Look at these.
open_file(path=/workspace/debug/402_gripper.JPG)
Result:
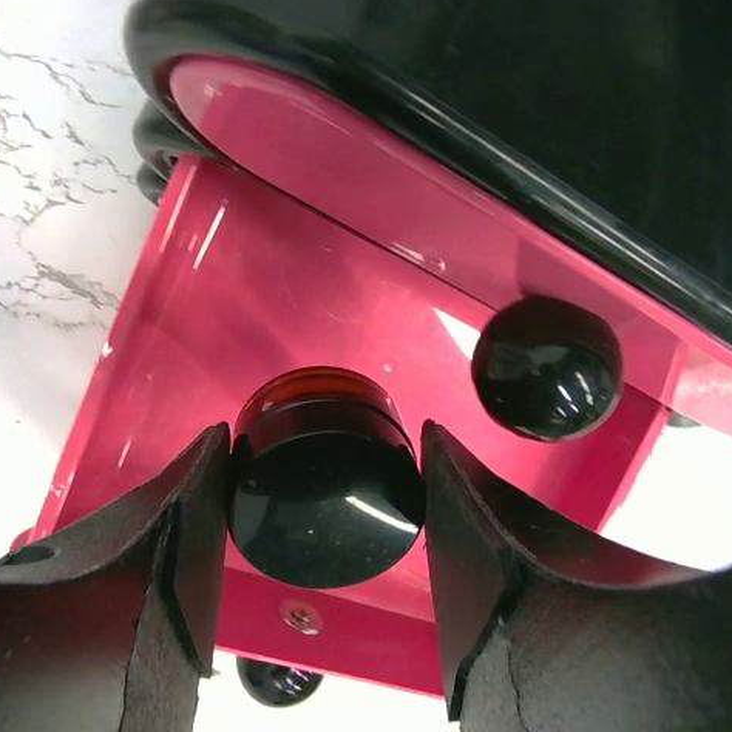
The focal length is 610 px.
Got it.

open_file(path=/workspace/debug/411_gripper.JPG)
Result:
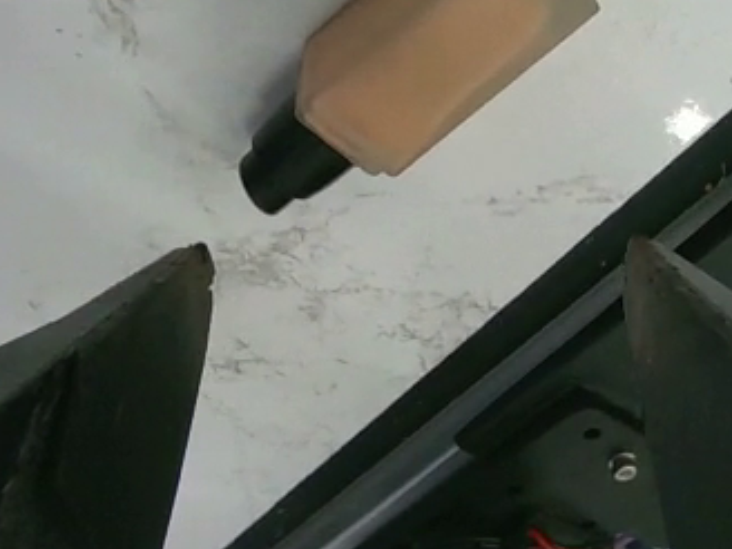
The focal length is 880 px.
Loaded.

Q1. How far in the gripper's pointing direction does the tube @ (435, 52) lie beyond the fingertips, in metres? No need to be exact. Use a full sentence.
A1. The fingertips would draw level with the tube @ (435, 52) after a forward move of 0.06 meters.

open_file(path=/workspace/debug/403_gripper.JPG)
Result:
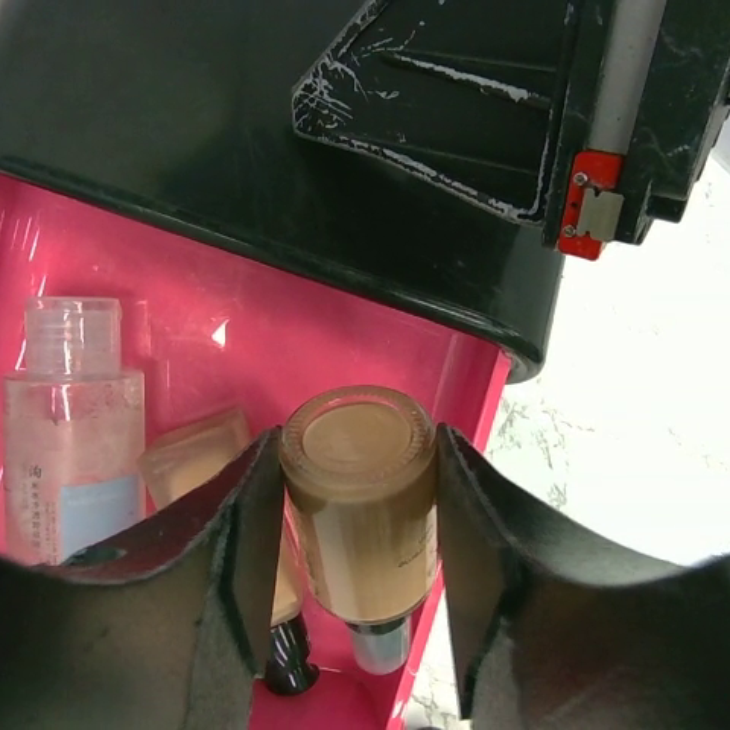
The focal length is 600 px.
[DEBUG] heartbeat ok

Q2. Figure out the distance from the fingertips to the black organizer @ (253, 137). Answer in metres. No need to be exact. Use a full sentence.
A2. The black organizer @ (253, 137) sits 0.09 meters from the gripper's fingertips.

